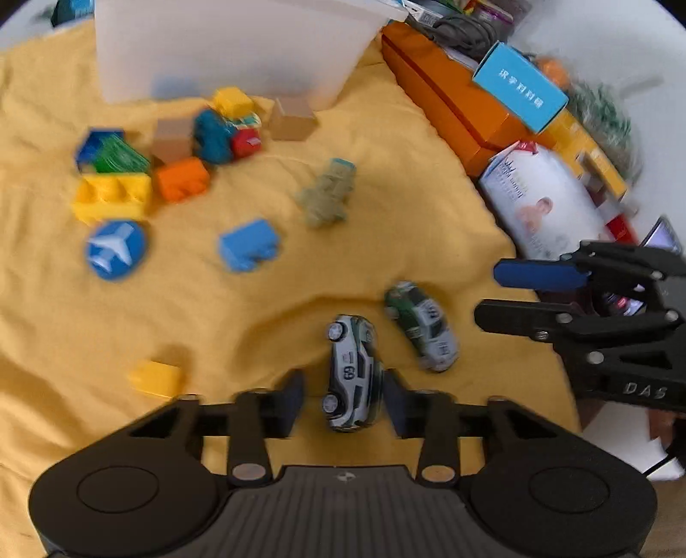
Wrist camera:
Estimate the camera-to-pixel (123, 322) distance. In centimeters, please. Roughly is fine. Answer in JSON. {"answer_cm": 14}
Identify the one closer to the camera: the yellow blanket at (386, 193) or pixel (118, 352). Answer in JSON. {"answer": "pixel (118, 352)"}
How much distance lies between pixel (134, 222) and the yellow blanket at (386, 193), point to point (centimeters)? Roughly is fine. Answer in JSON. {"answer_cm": 19}
